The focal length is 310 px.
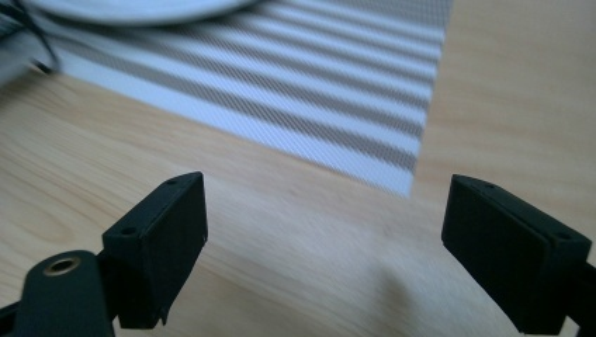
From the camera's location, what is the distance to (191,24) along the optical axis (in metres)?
0.211

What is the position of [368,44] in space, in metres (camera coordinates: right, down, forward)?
(0.049, -0.085, 0.208)

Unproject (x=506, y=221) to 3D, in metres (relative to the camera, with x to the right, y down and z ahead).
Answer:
(0.049, 0.012, 0.072)

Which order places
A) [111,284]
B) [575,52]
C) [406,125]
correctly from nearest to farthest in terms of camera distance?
[111,284]
[406,125]
[575,52]

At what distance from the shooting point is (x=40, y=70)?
17.6cm

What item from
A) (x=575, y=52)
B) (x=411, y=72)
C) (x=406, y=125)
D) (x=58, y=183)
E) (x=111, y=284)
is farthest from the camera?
(x=575, y=52)

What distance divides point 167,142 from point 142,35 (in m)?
0.098

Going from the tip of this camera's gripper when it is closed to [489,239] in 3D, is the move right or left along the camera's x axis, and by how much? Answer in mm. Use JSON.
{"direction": "right", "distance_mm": 40}

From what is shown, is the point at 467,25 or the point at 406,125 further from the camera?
the point at 467,25

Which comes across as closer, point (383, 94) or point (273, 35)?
point (383, 94)

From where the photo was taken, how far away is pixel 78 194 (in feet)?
0.435

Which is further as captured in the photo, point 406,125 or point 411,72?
point 411,72

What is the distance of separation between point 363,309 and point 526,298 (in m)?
0.057

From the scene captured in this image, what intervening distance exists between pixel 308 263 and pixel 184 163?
0.244ft

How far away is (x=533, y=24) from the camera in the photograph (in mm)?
237

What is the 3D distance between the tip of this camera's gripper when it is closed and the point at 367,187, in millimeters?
38

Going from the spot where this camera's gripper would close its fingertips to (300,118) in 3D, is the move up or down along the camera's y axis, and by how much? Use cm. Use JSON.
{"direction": "up", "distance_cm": 3.3}

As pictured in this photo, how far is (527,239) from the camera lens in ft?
0.216

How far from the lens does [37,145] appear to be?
5.76 inches

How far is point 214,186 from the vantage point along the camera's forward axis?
139mm

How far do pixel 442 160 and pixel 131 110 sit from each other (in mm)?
164

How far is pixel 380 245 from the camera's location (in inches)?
4.96

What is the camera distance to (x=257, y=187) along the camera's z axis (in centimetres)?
13.9

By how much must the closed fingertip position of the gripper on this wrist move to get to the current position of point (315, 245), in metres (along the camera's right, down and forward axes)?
(-0.001, 0.025, 0.012)

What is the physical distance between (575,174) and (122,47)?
0.875 feet

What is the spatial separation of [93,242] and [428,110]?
0.176 metres

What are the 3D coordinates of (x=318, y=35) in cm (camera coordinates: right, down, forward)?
(1.5, -9.2, 21.1)
